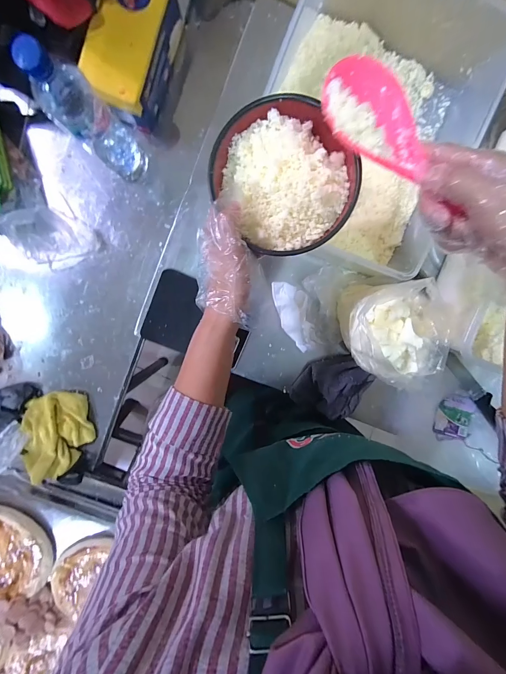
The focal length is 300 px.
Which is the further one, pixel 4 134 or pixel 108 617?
pixel 4 134

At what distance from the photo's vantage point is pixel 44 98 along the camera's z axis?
35.8 centimetres

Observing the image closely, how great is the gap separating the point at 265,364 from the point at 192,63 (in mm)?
585

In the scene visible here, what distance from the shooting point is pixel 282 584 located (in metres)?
0.192

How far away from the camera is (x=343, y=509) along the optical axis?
20.5cm

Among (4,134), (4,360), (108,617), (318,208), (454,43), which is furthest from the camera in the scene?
(4,360)

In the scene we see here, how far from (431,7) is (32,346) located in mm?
836

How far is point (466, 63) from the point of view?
449 mm

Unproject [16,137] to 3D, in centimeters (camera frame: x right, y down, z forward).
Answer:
(-40.7, -34.4, 51.7)

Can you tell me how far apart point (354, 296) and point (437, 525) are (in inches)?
15.23

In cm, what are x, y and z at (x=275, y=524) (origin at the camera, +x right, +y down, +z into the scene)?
(1.8, 14.6, 23.1)

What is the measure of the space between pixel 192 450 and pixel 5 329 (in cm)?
48.0

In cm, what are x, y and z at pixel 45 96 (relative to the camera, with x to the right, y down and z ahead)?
(-24.6, -28.6, 35.7)

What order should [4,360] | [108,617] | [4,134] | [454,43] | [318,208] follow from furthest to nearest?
[4,360]
[4,134]
[454,43]
[318,208]
[108,617]

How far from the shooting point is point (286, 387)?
564mm

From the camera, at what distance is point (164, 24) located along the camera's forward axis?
45.2 cm

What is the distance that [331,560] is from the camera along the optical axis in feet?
0.555

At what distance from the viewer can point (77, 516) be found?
0.561 metres

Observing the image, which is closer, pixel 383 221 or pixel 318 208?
pixel 318 208

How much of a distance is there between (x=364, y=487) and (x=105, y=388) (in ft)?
1.669

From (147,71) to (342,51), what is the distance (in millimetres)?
293

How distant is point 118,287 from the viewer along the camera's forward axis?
0.554 meters

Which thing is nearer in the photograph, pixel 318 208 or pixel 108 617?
pixel 108 617
